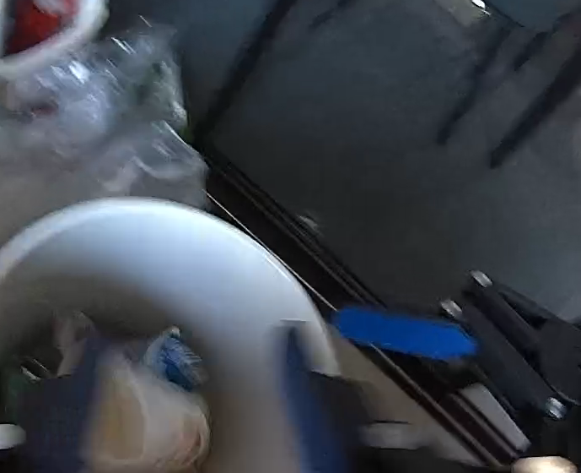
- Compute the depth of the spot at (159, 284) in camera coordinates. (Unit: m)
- Around 0.331 meters.
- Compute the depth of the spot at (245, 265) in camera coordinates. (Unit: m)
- Around 0.294 meters.
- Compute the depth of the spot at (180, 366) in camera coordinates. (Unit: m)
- Around 0.357 meters.
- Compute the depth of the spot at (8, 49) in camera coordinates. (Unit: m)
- Around 0.566 meters.
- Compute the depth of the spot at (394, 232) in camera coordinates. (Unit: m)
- Around 0.769 meters.
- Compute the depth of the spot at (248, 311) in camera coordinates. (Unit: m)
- Around 0.316 meters.
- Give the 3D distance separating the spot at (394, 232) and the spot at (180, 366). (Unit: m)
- Around 0.484 meters.
